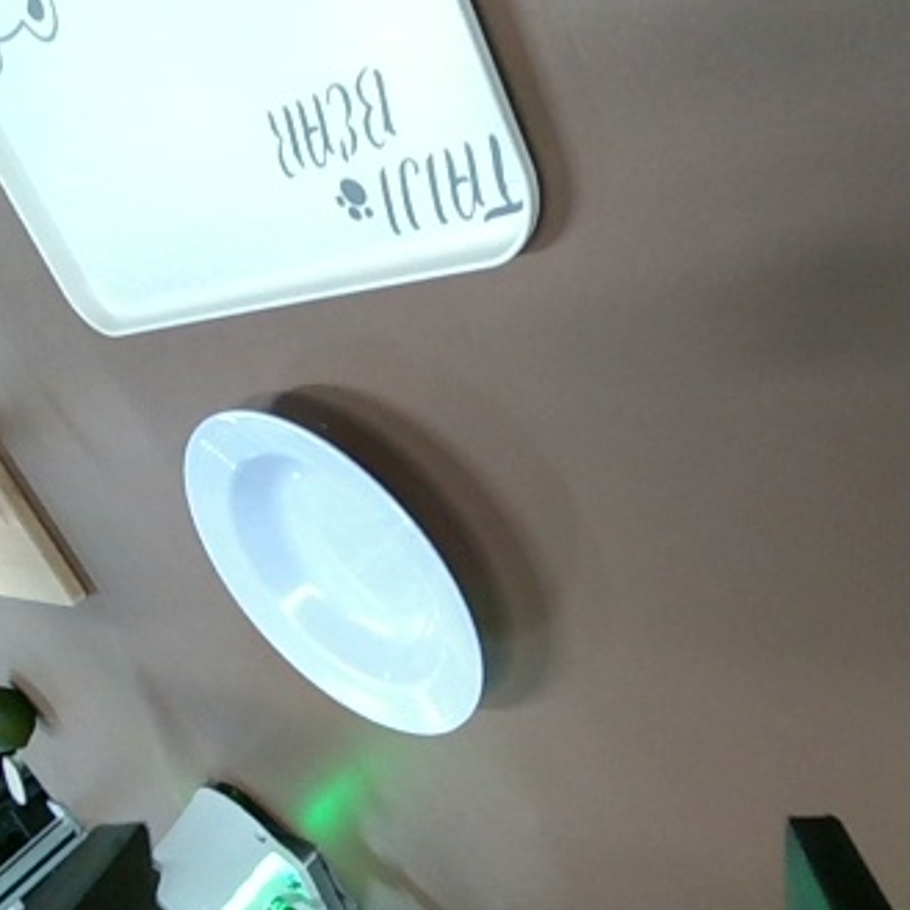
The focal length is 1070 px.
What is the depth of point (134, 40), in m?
0.49
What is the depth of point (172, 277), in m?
0.58
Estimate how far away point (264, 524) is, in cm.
64.3
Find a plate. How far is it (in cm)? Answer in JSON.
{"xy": [336, 576], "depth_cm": 65.0}
